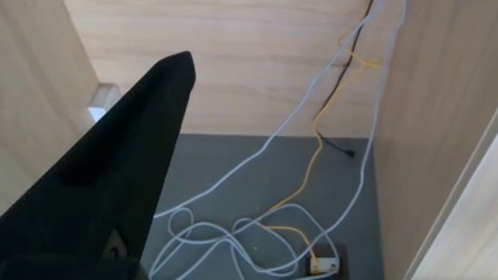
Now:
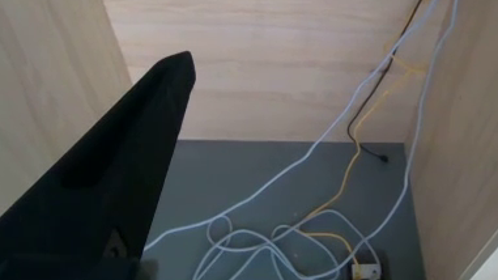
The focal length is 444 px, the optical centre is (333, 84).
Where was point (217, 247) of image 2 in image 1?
[177, 239]
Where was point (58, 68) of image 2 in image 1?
[4, 57]
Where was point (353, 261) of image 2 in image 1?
[310, 254]
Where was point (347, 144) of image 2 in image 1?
[311, 139]
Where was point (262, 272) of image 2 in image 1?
[220, 265]
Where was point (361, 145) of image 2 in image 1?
[325, 140]
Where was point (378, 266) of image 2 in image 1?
[337, 259]
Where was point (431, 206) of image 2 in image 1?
[389, 200]
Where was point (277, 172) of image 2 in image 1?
[242, 165]
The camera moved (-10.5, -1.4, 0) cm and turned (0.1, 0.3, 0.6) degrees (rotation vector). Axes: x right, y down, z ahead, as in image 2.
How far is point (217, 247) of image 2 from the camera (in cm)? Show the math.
In image 1: (177, 239)
Lens distortion: small
With the camera's turn undone = (177, 239) rotated by (-0.1, -0.3, -0.6) degrees = (176, 242)
Shift in x = 176 - 217 = -41 px
Pixels from centre = 176 - 333 = -157 px
Depth = (focal length * move right - pixels from centre * move ahead) / shift = (444 * (-10.5) - (-157) * 0) / (-41) = (-4662 - 0) / (-41) = -4662 / (-41) = 113.7 cm
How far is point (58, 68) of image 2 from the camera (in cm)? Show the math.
In image 1: (4, 57)
Lens distortion: small
With the camera's turn undone = (4, 57) rotated by (-0.1, -0.3, -0.6) degrees = (0, 61)
Shift in x = 0 - 58 = -58 px
Pixels from centre = 0 - 333 = -333 px
Depth = (focal length * move right - pixels from centre * move ahead) / shift = (444 * (-10.5) - (-333) * 0) / (-58) = (-4662 - 0) / (-58) = -4662 / (-58) = 80.4 cm
